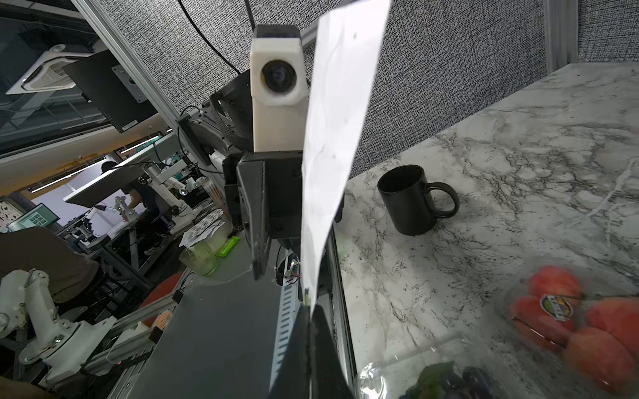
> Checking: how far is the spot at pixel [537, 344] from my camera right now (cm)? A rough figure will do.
22
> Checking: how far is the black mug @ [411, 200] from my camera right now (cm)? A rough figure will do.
39
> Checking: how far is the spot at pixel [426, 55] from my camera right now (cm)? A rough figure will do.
65
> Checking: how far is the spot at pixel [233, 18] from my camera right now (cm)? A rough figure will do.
60
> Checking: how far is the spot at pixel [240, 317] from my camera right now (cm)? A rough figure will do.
51
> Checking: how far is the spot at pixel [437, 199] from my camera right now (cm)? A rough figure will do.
48
